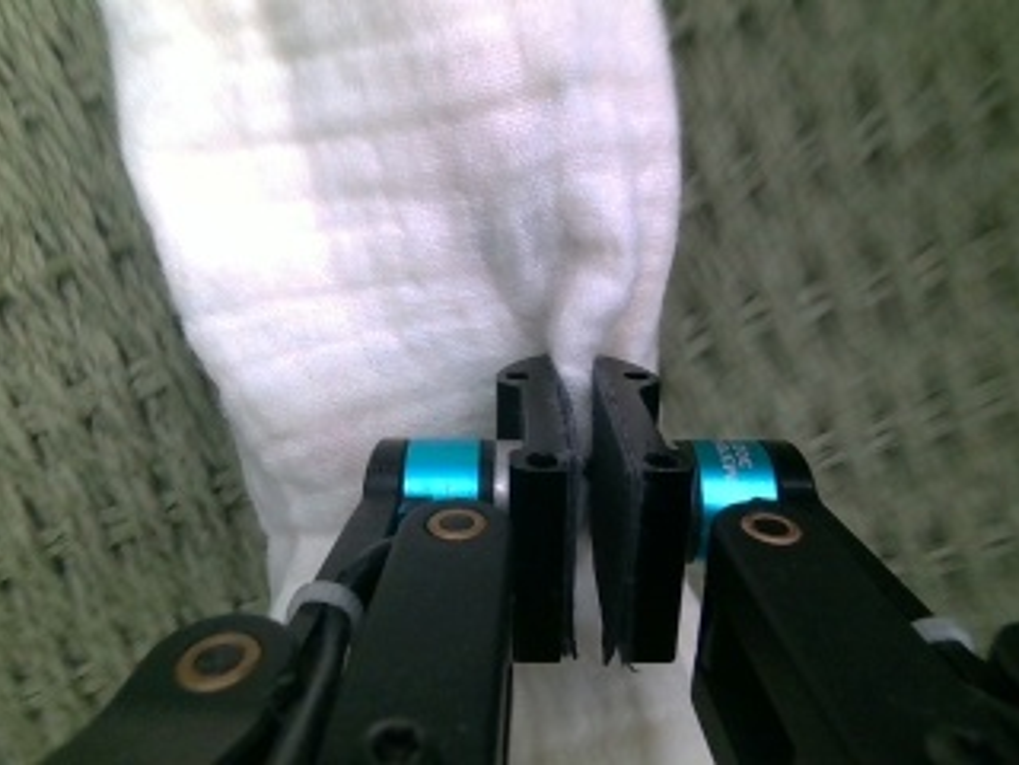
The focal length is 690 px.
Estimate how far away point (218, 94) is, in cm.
8.6
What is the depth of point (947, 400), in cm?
11.8
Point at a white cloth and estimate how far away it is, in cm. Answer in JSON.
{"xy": [402, 154], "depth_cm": 9.0}
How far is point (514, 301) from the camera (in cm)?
9.5
